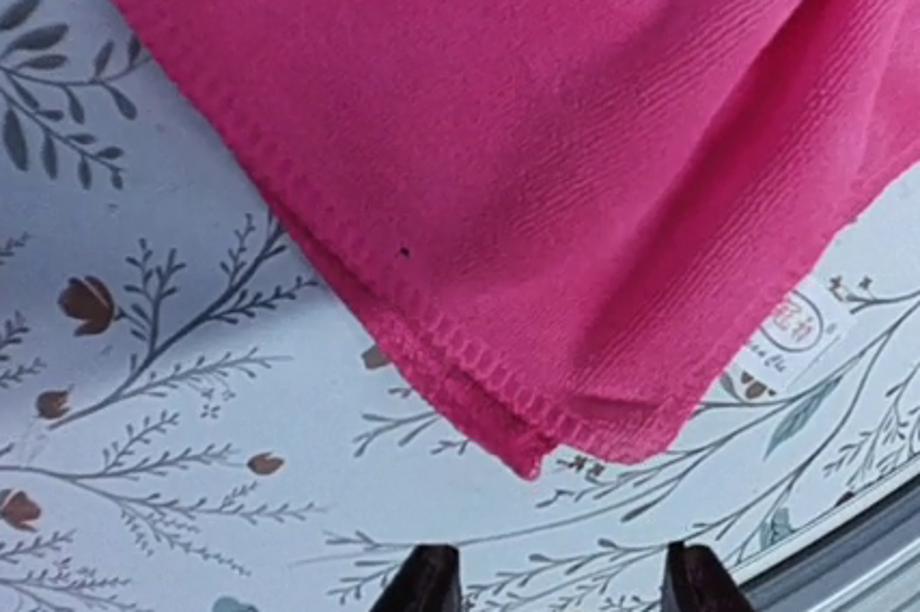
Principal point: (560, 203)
Where in 3D space is the small white tag, relative to the camera? Use the camera axes x forward, y right, z up and give the answer in centimeters. Answer: [18.1, 6.3, -3.2]
